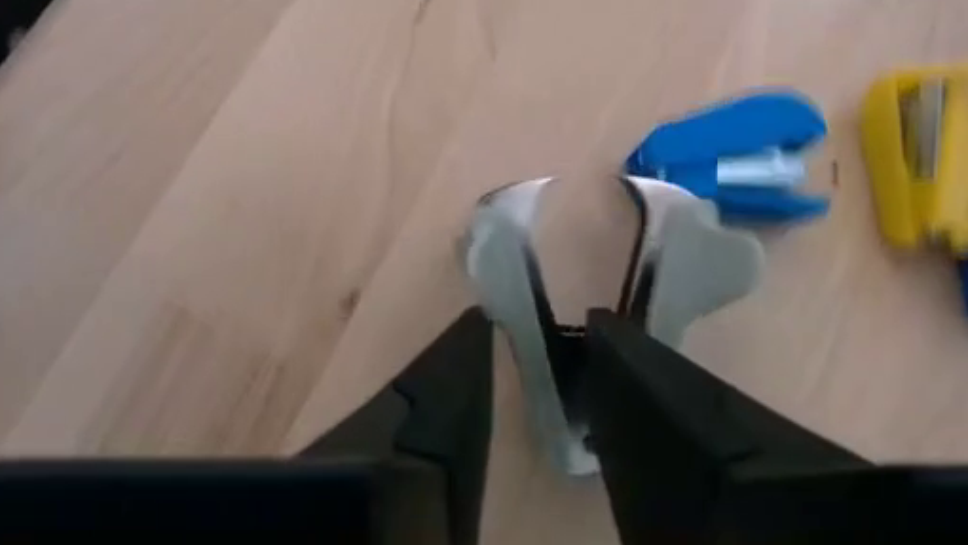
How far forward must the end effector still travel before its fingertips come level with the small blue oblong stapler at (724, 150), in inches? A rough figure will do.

1 inch

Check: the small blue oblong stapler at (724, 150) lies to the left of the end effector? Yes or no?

no

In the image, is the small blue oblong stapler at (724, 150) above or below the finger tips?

above

